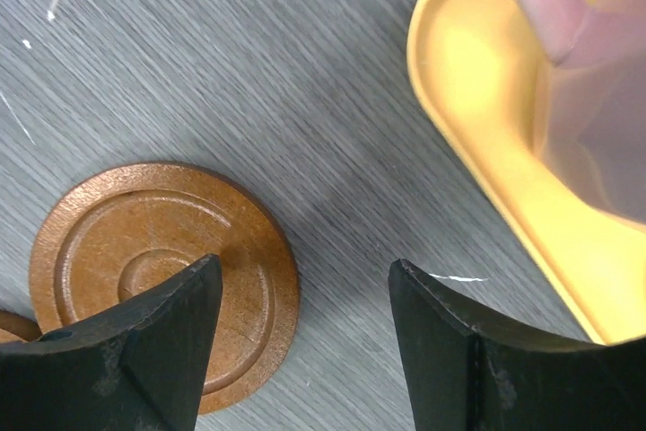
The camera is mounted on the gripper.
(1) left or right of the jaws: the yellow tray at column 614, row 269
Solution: Right.
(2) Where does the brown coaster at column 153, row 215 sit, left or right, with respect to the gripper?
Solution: Left.
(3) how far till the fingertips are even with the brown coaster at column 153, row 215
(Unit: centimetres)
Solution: Approximately 1.6 cm.
